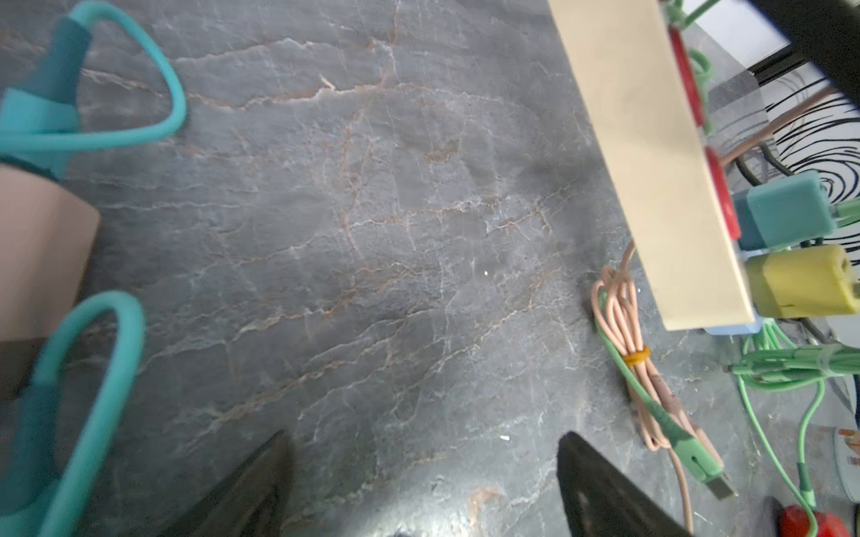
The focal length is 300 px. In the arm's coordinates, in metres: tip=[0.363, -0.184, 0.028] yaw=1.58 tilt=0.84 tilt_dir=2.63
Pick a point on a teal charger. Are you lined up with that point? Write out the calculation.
Teal charger: pixel (784, 209)
Spot straight below the gripper: (396, 425)
Offset right in the image ≈ 0.265 m
Offset up in the image ≈ 0.115 m
Image right, in the arm's axes = (cos(yaw), sin(yaw)) = (cos(1.58), sin(1.58)) = (-0.009, 1.000)
Image up, in the arm's axes = (-sin(yaw), cos(yaw)) = (-1.000, -0.009)
Move = offset right * image right + offset up * image up = 0.265 * (-0.009, 1.000) + 0.115 * (-1.000, -0.009) = (-0.117, 0.264) m
New position = tip + move = (0.363, -0.184) + (-0.117, 0.264) = (0.246, 0.080) m
Distance to move = sqrt((-0.117)^2 + 0.264^2) = 0.289 m
Lined up (within 0.02 m)? 0.289 >= 0.02, so no
